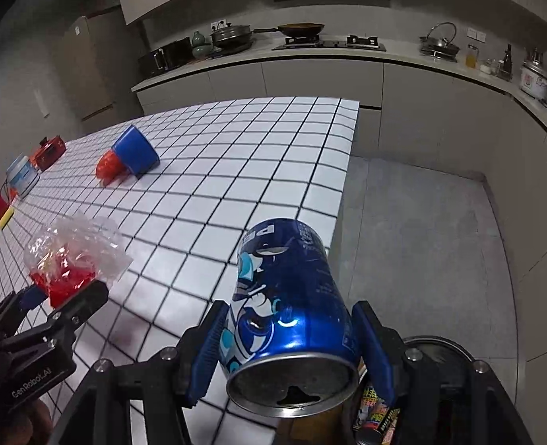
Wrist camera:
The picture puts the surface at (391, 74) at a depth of 1132 mm.
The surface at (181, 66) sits 1725 mm from the camera.
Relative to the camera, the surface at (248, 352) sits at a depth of 79 mm.
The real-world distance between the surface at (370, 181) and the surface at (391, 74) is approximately 731 mm.
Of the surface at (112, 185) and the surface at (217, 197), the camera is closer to the surface at (217, 197).
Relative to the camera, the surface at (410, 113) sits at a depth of 1264 mm.
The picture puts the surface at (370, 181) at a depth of 1514 mm.
